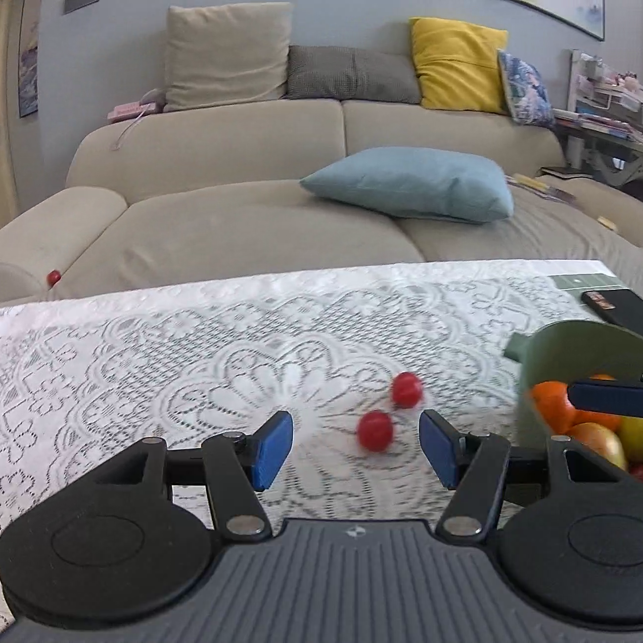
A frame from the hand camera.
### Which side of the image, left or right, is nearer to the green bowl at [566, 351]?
right

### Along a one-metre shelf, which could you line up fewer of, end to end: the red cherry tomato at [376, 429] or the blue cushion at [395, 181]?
the blue cushion

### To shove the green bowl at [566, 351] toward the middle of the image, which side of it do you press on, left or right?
right

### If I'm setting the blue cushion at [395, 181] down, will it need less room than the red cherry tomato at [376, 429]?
no

